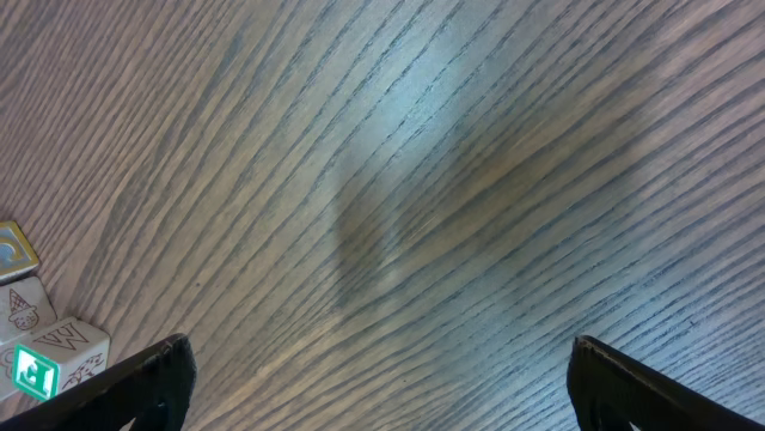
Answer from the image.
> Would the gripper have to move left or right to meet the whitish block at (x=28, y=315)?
left
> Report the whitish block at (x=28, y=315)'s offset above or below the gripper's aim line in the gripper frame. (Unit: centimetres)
down: 7.7 centimetres
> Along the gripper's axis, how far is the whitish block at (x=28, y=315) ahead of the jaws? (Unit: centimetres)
10.8 centimetres
